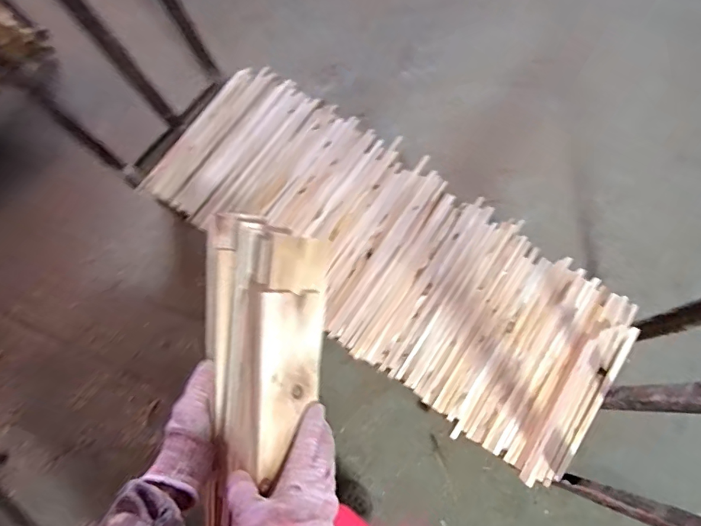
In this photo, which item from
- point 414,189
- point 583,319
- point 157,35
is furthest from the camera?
point 157,35

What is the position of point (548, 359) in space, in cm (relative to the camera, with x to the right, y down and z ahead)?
(48.3, 23.4, 102.7)

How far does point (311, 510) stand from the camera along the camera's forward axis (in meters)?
0.446

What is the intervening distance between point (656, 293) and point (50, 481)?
186.6cm

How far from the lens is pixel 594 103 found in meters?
1.445

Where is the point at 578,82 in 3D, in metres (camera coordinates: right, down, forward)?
(0.797, -0.630, 1.467)

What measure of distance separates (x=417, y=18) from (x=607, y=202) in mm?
924

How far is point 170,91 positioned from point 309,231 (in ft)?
2.679

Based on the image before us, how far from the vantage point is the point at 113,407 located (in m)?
1.414

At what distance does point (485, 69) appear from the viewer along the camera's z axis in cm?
155.8

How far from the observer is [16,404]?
1.438 metres

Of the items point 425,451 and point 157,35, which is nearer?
point 425,451

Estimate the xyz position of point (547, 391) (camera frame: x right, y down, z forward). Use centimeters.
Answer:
(47.1, 30.7, 100.6)

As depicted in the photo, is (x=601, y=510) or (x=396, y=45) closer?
(x=601, y=510)

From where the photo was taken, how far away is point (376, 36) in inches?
61.01

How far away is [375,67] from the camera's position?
5.135 ft

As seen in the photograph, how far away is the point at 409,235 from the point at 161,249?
0.846m

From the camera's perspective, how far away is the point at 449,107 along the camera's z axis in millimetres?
1563

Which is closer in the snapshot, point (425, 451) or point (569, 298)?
point (569, 298)

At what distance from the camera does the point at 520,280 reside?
3.598 feet

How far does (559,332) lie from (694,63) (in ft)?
3.451

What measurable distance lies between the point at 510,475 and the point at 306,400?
93.9cm

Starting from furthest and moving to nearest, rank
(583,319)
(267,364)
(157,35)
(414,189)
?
(157,35)
(414,189)
(583,319)
(267,364)
